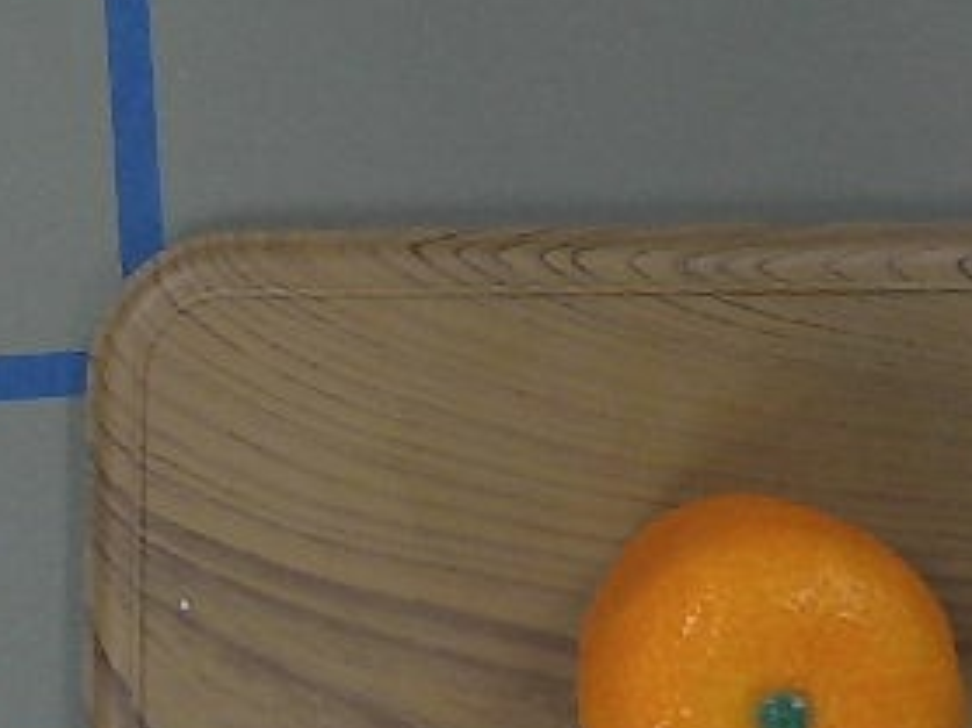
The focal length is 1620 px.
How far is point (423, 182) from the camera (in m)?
0.356
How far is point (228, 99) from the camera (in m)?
0.360
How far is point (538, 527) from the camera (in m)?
0.336
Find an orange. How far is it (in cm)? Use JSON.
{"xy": [768, 656], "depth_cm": 28.6}
